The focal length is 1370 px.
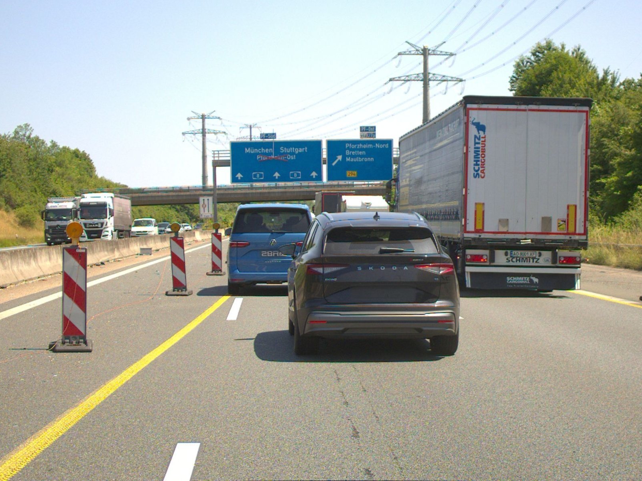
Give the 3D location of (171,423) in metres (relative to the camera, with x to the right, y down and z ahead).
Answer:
(-1.11, 1.35, 10.23)

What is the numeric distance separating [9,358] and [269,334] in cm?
425

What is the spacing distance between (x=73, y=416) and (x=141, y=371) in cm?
320

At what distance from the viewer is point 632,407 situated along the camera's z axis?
11284mm

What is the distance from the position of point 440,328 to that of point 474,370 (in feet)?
1.94

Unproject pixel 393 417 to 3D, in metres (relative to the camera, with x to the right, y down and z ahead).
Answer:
(0.56, 1.35, 10.59)

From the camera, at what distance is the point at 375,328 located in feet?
46.3

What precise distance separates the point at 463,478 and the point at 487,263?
1914 cm

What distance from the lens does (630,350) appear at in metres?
16.3

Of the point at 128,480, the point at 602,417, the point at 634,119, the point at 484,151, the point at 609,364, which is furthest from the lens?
the point at 634,119

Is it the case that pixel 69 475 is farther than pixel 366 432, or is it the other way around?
pixel 366 432

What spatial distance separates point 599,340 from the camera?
17781 mm

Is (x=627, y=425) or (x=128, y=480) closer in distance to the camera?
(x=128, y=480)

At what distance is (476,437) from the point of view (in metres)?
9.57

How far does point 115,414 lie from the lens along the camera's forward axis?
10678mm

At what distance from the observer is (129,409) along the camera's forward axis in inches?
431

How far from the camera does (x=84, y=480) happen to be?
7.88 meters

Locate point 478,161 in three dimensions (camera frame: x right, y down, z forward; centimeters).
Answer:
(309, -154, 2689)

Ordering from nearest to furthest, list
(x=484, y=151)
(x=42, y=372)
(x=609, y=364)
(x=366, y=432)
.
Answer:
1. (x=366, y=432)
2. (x=42, y=372)
3. (x=609, y=364)
4. (x=484, y=151)

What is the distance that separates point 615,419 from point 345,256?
14.3 ft

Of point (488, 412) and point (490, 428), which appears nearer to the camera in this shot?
point (490, 428)

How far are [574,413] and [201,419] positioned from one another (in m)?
2.95

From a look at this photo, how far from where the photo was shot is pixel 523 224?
26.9 m
